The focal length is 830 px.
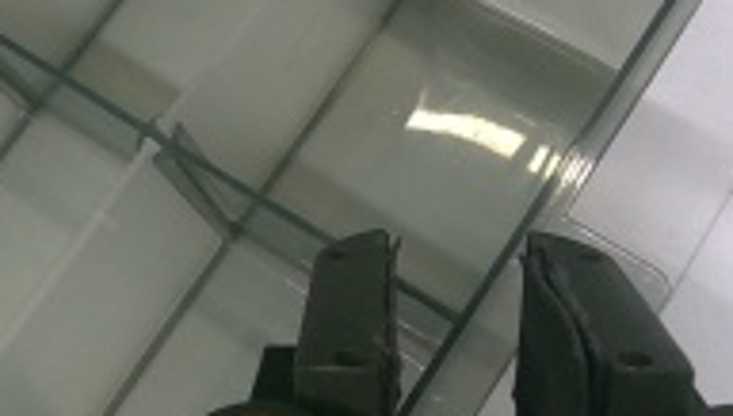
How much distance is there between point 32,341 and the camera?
0.111 meters

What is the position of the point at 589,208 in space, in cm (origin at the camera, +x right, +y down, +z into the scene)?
(4.0, 0.0, 14.8)

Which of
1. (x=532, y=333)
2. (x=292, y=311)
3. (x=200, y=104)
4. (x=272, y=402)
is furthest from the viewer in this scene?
(x=292, y=311)

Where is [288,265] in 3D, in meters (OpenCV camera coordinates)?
(-0.014, 0.010, 0.147)

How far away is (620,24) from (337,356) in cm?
10.7

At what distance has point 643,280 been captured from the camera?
143mm

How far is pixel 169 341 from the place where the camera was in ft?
0.479

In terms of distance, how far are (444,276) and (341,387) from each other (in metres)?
0.074

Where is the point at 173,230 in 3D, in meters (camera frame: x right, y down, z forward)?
(-0.030, 0.004, 0.131)

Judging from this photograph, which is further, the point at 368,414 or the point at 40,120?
the point at 40,120

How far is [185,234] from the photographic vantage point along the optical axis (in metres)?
0.135

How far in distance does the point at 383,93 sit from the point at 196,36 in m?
0.039

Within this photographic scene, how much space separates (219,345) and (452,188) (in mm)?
50

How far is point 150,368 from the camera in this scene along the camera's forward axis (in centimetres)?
14.5

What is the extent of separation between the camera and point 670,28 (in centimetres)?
11.6

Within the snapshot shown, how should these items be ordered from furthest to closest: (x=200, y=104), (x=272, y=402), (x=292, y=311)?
(x=292, y=311)
(x=200, y=104)
(x=272, y=402)

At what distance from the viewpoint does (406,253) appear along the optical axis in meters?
0.148

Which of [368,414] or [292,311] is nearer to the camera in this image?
[368,414]

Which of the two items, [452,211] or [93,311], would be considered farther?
[452,211]

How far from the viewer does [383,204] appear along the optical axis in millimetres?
151

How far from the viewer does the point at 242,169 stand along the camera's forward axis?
0.141m

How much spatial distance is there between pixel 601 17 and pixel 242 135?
0.072 m
